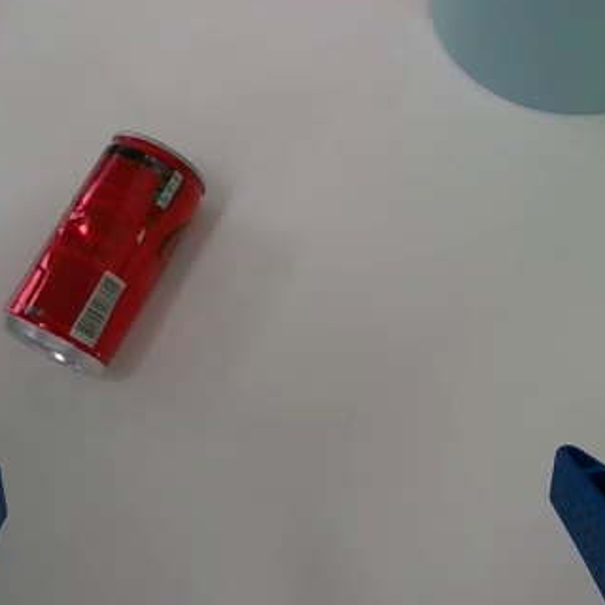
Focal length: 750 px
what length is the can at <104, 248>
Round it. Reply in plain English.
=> In the real world, the longest dimension of the can at <104, 248> is about 11 centimeters.
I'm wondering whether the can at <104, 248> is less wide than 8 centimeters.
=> Yes.
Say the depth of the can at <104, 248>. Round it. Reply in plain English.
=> The can at <104, 248> has a depth from the camera of 33 centimeters.
